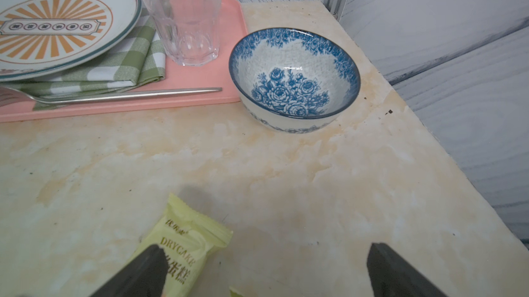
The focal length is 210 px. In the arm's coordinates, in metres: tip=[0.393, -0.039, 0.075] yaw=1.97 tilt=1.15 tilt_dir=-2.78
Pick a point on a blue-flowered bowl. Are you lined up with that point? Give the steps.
Blue-flowered bowl: at (295, 78)
Spot straight below the gripper: (268, 266)
Gap right in the picture ≈ 0.024 m
Gap up in the picture ≈ 0.157 m
Picture right, in the arm's axes = (cos(yaw), sin(yaw)) = (cos(1.97), sin(1.97)) = (-0.389, 0.921)
Picture up, in the arm's axes = (-sin(yaw), cos(yaw)) = (-0.921, -0.389)
Move = gap right × picture right + gap up × picture up = 0.024 × (-0.389, 0.921) + 0.157 × (-0.921, -0.389) = (-0.154, -0.039) m
Target = tip + move = (0.393, -0.039) + (-0.154, -0.039) = (0.239, -0.078) m
Distance to move = √((-0.154)² + (-0.039)²) = 0.159 m
Lined up (within 0.02 m)? 0.159 ≥ 0.02, so no
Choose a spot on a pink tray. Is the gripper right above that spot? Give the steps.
Pink tray: at (229, 22)
Spot straight below the gripper: (268, 266)
Gap right in the picture ≈ -0.063 m
Gap up in the picture ≈ 0.284 m
Picture right, in the arm's axes = (cos(yaw), sin(yaw)) = (cos(1.97), sin(1.97)) = (-0.389, 0.921)
Picture up, in the arm's axes = (-sin(yaw), cos(yaw)) = (-0.921, -0.389)
Move = gap right × picture right + gap up × picture up = -0.063 × (-0.389, 0.921) + 0.284 × (-0.921, -0.389) = (-0.237, -0.168) m
Target = tip + move = (0.393, -0.039) + (-0.237, -0.168) = (0.156, -0.207) m
Distance to move = √((-0.237)² + (-0.168)²) = 0.291 m
Lined up (within 0.02 m)? 0.291 ≥ 0.02, so no
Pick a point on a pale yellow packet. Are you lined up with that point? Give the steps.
Pale yellow packet: at (185, 239)
Spot straight below the gripper: (268, 266)
Gap right in the picture ≈ -0.053 m
Gap up in the picture ≈ 0.010 m
Picture right, in the arm's axes = (cos(yaw), sin(yaw)) = (cos(1.97), sin(1.97)) = (-0.389, 0.921)
Picture up, in the arm's axes = (-sin(yaw), cos(yaw)) = (-0.921, -0.389)
Move = gap right × picture right + gap up × picture up = -0.053 × (-0.389, 0.921) + 0.010 × (-0.921, -0.389) = (0.011, -0.053) m
Target = tip + move = (0.393, -0.039) + (0.011, -0.053) = (0.404, -0.092) m
Distance to move = √(0.011² + (-0.053)²) = 0.054 m
Lined up (within 0.02 m)? 0.054 ≥ 0.02, so no
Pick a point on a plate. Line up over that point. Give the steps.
Plate: at (44, 19)
Spot straight below the gripper: (268, 266)
Gap right in the picture ≈ -0.267 m
Gap up in the picture ≈ 0.220 m
Picture right, in the arm's axes = (cos(yaw), sin(yaw)) = (cos(1.97), sin(1.97)) = (-0.389, 0.921)
Picture up, in the arm's axes = (-sin(yaw), cos(yaw)) = (-0.921, -0.389)
Move = gap right × picture right + gap up × picture up = -0.267 × (-0.389, 0.921) + 0.220 × (-0.921, -0.389) = (-0.099, -0.331) m
Target = tip + move = (0.393, -0.039) + (-0.099, -0.331) = (0.294, -0.370) m
Distance to move = √((-0.099)² + (-0.331)²) = 0.345 m
Already lined up (within 0.02 m)? 0.345 ≥ 0.02, so no
